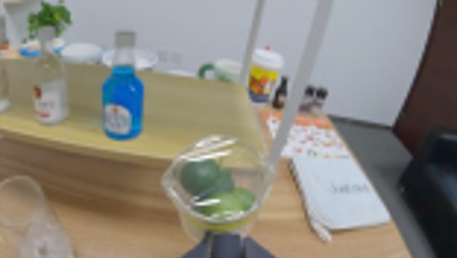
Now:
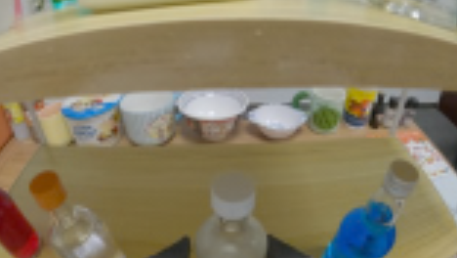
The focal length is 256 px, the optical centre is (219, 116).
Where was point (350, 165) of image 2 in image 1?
[180, 89]
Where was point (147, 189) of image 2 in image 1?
hidden
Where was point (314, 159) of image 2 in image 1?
[155, 81]
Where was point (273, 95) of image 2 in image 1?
hidden
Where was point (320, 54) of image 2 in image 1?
out of view
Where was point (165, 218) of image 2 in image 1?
hidden
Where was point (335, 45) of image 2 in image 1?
out of view
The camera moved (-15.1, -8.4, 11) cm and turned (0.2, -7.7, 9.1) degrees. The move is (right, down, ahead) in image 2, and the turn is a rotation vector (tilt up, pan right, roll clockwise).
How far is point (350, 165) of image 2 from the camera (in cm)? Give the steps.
Match in image 1: (180, 89)
Lens distortion: too large to triangulate
Estimated depth: about 24.7 cm
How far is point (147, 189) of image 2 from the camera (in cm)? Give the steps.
Match in image 1: hidden, so can't triangulate
Estimated depth: about 23.0 cm
